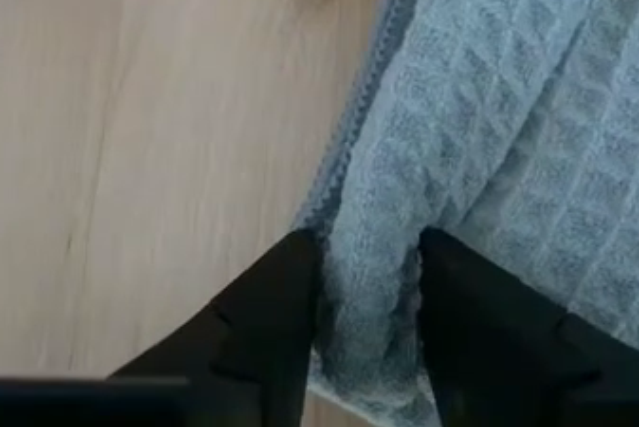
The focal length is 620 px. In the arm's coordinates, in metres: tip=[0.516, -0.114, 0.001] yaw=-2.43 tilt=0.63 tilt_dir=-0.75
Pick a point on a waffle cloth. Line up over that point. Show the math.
Waffle cloth: pixel (611, 133)
Spot straight below the gripper: (369, 263)
Error right in the image ≈ 0.042 m
Error up in the image ≈ 0.020 m
Image right, in the arm's axes = (cos(yaw), sin(yaw)) = (cos(-2.43), sin(-2.43)) = (-0.757, -0.653)
Image up, in the arm's axes = (-sin(yaw), cos(yaw)) = (0.653, -0.757)
Move = error right × image right + error up × image up = 0.042 × (-0.757, -0.653) + 0.020 × (0.653, -0.757) = (-0.019, -0.043) m
New position = tip + move = (0.516, -0.114) + (-0.019, -0.043) = (0.497, -0.157) m
Distance to move = √((-0.019)² + (-0.043)²) = 0.047 m
Lined up before moving (within 0.02 m)? 0.047 ≥ 0.02, so no
